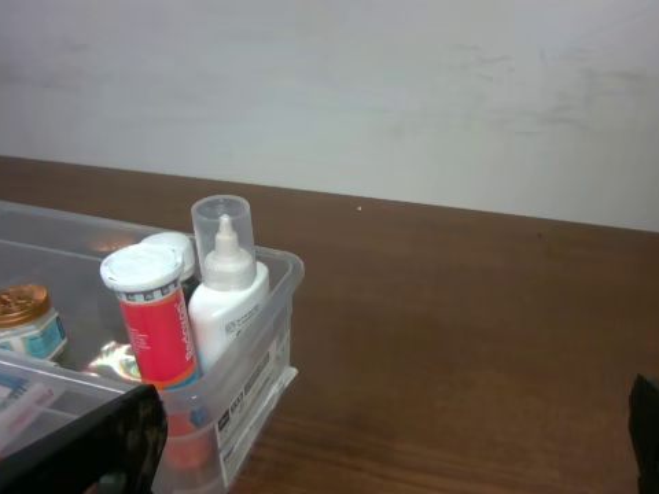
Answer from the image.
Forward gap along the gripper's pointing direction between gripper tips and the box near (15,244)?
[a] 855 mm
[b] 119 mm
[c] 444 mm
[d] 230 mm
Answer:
[d]
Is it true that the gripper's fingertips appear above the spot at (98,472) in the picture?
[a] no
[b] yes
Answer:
[b]
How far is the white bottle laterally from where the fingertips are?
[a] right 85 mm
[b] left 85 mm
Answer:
[b]
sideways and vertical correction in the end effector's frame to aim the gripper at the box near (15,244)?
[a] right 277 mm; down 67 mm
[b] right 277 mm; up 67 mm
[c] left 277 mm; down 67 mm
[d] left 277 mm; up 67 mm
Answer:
[c]
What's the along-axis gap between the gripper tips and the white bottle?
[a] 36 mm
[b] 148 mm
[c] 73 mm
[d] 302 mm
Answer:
[b]
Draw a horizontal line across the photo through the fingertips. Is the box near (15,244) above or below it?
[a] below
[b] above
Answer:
[b]
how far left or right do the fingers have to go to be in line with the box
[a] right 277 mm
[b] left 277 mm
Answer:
[b]
